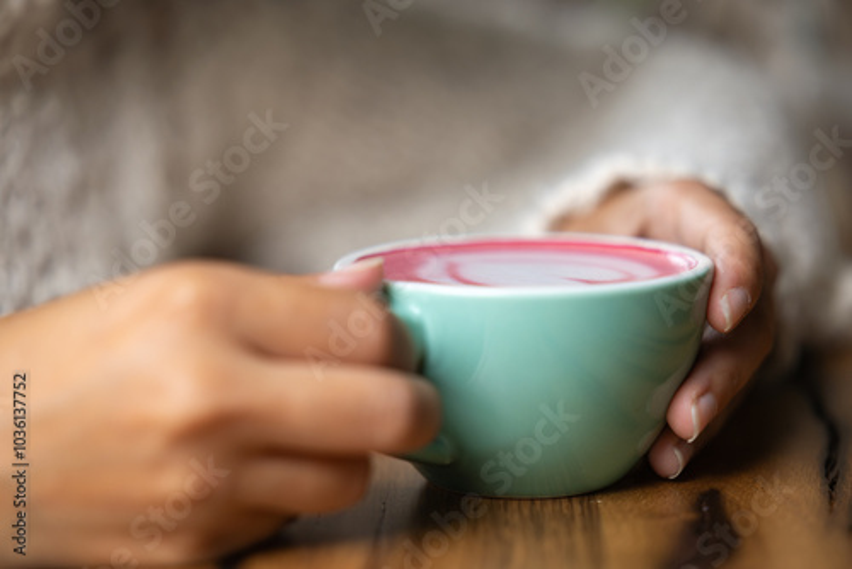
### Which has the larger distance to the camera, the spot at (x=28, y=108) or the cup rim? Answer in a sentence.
The spot at (x=28, y=108) is the more distant one.

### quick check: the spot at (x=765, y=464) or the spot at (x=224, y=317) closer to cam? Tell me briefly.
Going with the spot at (x=224, y=317).

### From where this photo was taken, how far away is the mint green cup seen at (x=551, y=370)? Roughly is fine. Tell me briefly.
Close to 37 cm.

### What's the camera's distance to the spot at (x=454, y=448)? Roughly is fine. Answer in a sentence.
The spot at (x=454, y=448) sits about 39 cm away.

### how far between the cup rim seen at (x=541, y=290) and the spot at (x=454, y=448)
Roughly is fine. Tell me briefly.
5 cm or so.

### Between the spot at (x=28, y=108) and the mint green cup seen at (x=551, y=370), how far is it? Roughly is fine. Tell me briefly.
About 25 cm apart.

